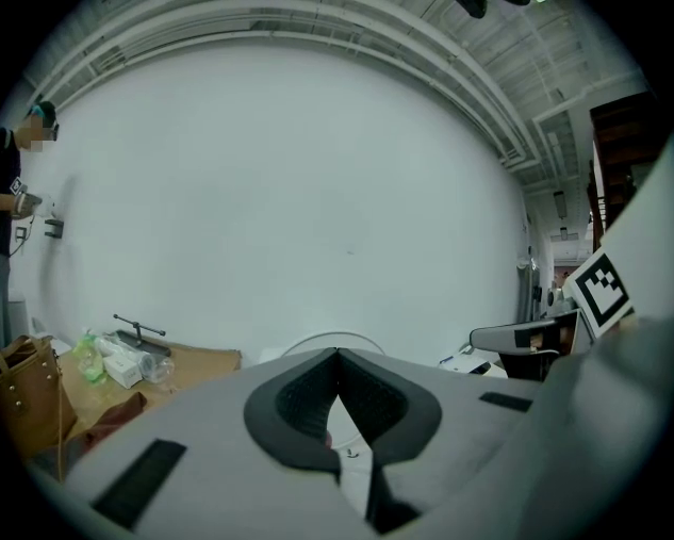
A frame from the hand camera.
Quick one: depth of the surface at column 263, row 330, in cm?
52.1 centimetres

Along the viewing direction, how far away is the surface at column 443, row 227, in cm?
78.8 centimetres

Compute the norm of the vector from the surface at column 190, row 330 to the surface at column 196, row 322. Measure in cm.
4.6 centimetres

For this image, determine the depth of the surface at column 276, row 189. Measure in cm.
53.6 centimetres

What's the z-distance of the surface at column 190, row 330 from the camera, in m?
0.437 metres

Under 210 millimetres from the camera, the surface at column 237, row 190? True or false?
false

